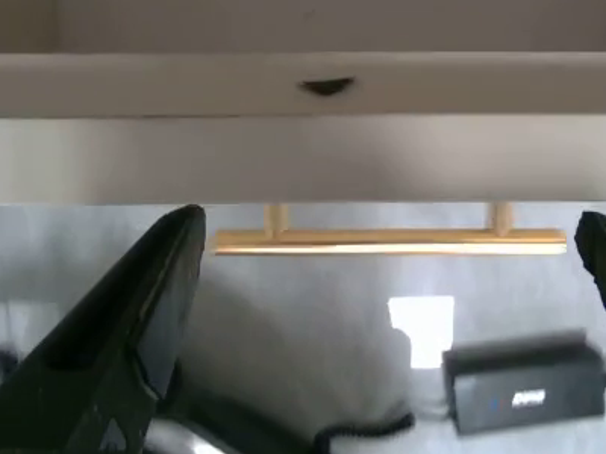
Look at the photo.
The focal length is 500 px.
From the camera, how far is pixel (209, 350), in centimetres? Format: JSON
Answer:
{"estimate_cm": 69.7}
From the camera, how far is pixel (526, 295), in centimetres? Format: JSON
Answer:
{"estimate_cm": 64.7}
From the camera, how far is pixel (373, 386), in centimetres? Format: JSON
Answer:
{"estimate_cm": 69.2}
From the camera, how far is pixel (500, 27), in centimetres? Format: JSON
Answer:
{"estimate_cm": 25.3}
